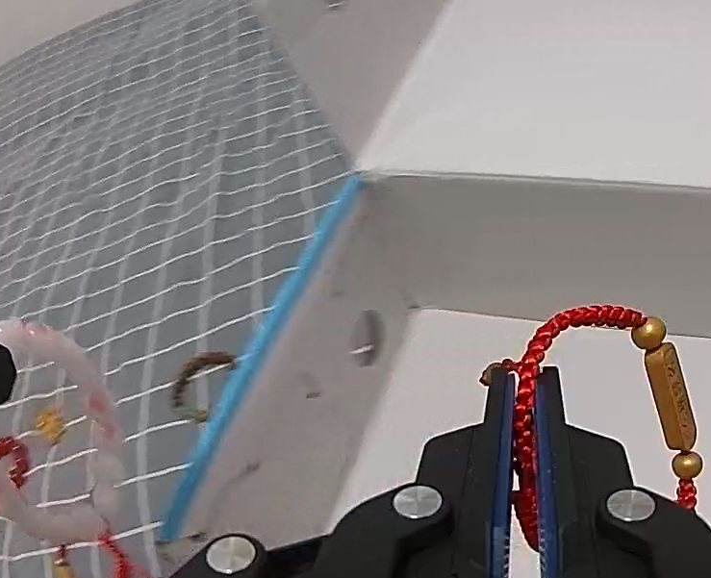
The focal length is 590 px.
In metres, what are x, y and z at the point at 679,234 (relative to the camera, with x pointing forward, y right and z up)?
(0.263, 0.160, 0.026)

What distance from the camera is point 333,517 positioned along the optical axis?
327 mm

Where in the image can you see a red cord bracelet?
[96,573]

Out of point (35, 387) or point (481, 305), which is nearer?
point (481, 305)

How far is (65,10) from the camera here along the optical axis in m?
1.04

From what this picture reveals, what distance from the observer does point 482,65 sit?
346 millimetres

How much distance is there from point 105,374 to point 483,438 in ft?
1.40

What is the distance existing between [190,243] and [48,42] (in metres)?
0.83

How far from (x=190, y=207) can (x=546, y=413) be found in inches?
21.32

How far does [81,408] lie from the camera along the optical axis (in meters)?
0.44

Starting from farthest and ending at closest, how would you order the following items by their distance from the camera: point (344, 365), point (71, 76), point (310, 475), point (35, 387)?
point (71, 76) → point (35, 387) → point (344, 365) → point (310, 475)

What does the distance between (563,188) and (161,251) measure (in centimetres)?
40.3

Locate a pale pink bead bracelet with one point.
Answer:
(54, 423)

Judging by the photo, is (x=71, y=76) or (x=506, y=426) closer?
(x=506, y=426)

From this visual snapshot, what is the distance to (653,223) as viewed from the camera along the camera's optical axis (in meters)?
0.27

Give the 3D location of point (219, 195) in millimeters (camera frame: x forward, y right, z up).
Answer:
(592, -142, 91)

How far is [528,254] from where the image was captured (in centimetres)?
32.1

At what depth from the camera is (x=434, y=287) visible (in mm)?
379

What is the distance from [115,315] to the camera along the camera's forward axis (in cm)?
50.7
